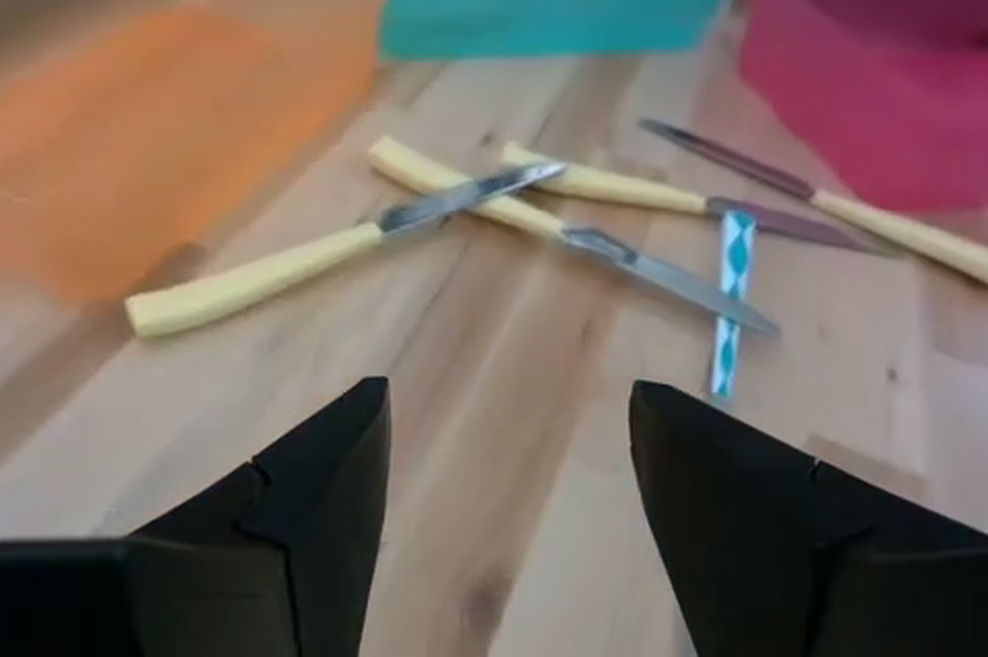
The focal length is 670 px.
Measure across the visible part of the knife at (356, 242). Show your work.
True span ≈ 21.8 cm
Edge pixels: (131, 323), (563, 169)
Span in pixels = √((563 − 131)² + (323 − 169)²) = 459 px
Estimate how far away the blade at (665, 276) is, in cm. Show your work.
True span ≈ 10.4 cm
Edge pixels: (567, 230), (777, 328)
Span in pixels = √((777 − 567)² + (328 − 230)²) = 232 px
Distance from the camera = focal length × true span / span in pixels = 670 × 10.4 / 232 = 30.0 cm
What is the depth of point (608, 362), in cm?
28.3
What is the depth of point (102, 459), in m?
0.233
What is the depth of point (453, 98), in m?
0.410
